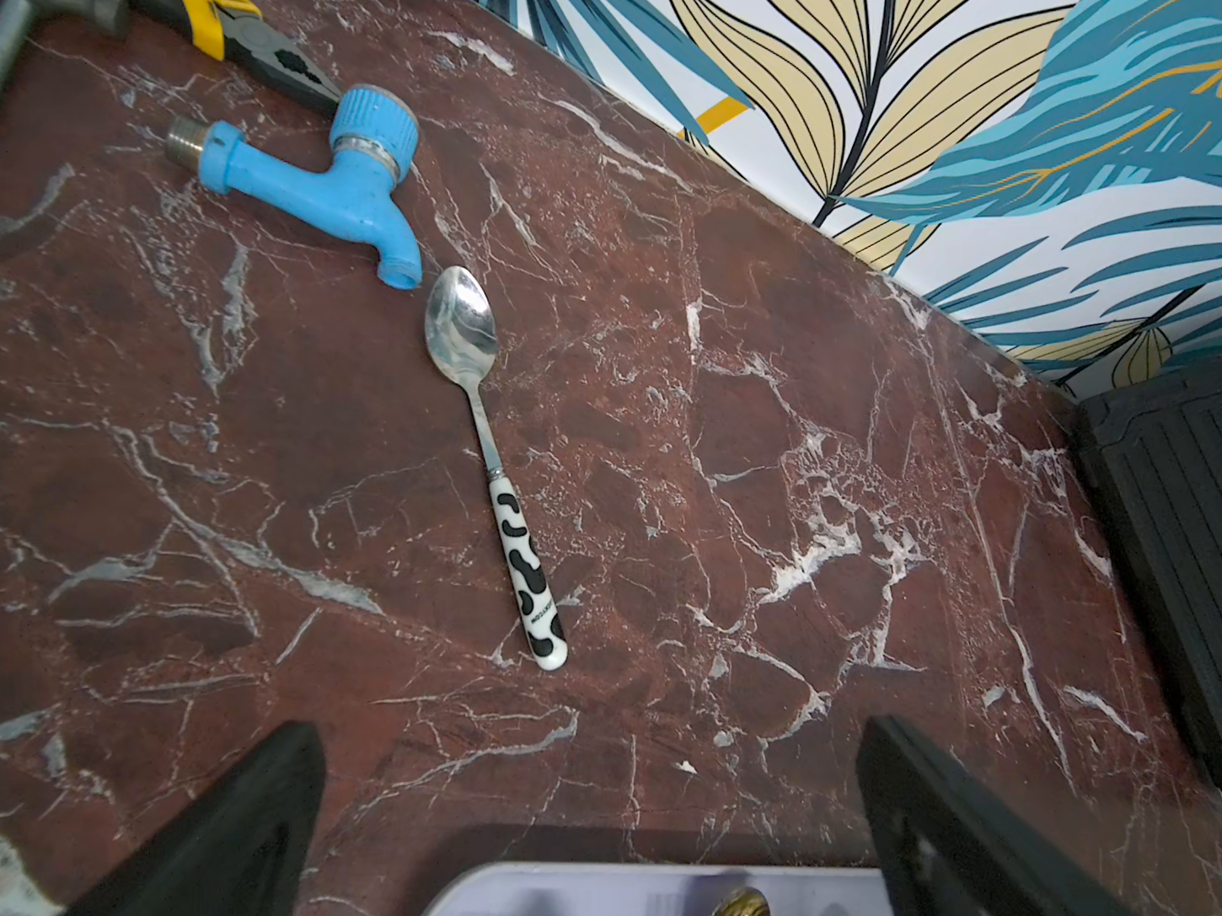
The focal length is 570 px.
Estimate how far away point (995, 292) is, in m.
0.602
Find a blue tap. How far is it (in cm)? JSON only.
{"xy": [341, 199], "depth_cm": 25.8}
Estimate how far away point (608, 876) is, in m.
0.233
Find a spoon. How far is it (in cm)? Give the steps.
Pixel: (459, 322)
Edges: (446, 269), (532, 655)
Span in pixels = √((532 − 446)² + (655 − 269)²) = 395 px
True span ≈ 17.2 cm
Distance from the camera = focal length × true span / span in pixels = 570 × 17.2 / 395 = 24.8 cm
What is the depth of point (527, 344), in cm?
31.1
